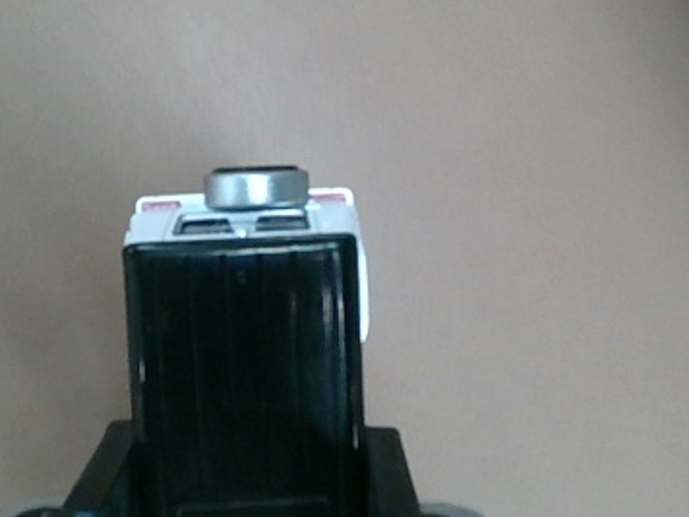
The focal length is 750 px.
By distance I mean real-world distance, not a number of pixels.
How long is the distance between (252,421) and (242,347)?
0.014 m

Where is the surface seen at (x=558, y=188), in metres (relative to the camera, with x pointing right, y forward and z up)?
(0.093, 0.331, 0.031)

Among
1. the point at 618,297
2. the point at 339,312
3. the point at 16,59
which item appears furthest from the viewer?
the point at 618,297

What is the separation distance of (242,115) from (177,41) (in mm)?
40

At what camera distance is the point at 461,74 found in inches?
12.47

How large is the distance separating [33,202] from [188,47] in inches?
3.45

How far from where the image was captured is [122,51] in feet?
0.954

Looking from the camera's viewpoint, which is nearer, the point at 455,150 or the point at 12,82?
the point at 12,82

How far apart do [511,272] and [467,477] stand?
92mm

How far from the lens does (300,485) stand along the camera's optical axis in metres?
0.145

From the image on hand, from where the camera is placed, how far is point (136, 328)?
5.47 inches

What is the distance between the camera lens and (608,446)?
34.9 cm

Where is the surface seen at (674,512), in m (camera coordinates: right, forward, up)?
(0.151, 0.359, -0.115)

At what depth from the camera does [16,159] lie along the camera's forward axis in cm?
28.9

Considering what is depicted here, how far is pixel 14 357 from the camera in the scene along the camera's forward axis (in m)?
0.298

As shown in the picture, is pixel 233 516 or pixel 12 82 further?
pixel 12 82

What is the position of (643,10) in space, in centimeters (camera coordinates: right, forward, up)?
(13.2, 32.8, 11.0)

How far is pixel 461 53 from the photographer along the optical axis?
316mm

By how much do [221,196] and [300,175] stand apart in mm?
17

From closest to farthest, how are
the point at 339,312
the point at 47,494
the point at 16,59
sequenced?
the point at 339,312 → the point at 16,59 → the point at 47,494

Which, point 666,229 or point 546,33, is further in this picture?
point 666,229

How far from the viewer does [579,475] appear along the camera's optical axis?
349 millimetres

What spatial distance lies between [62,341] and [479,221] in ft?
0.592
